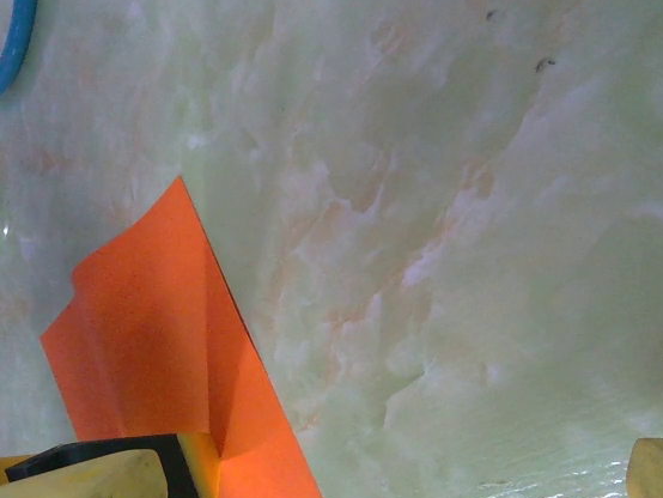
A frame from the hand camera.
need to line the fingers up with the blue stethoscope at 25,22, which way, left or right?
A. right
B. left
B.
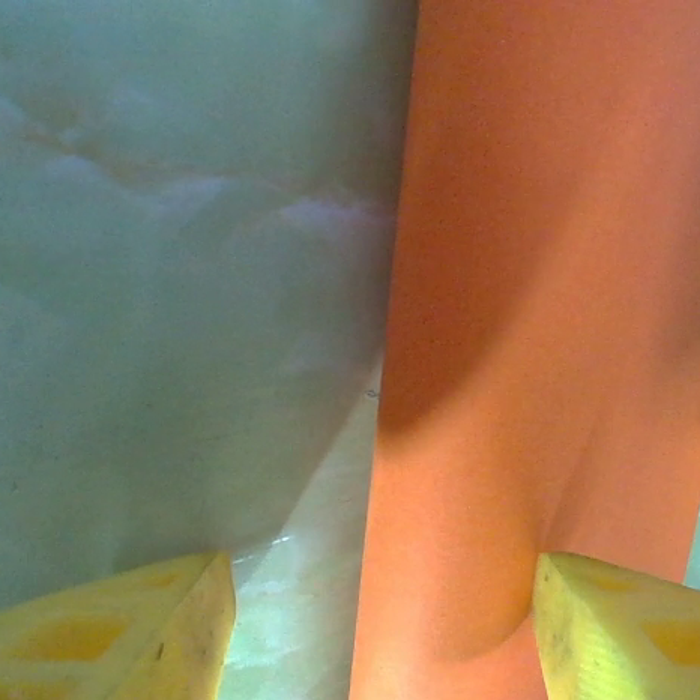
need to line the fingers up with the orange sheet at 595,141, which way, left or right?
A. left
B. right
B.
